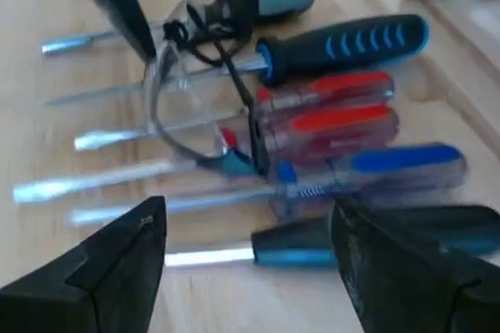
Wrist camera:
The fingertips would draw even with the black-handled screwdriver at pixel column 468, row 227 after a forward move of 4.9 cm.
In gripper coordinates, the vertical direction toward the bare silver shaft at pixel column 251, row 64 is up.
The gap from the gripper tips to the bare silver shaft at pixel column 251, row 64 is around 14.9 cm.
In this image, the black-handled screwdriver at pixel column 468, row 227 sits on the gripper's right.
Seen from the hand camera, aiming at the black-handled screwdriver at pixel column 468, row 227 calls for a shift down.
